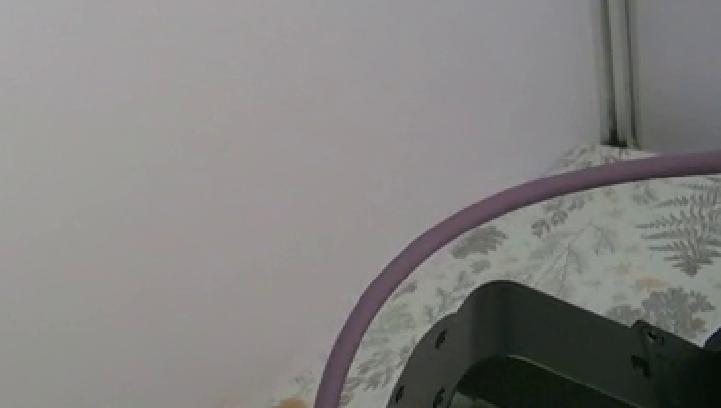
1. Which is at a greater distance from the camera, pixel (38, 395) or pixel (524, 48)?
pixel (524, 48)
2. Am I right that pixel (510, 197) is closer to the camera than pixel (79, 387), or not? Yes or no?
yes
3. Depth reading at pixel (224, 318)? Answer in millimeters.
roughly 636 mm
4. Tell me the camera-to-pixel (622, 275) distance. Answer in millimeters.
roughly 736 mm
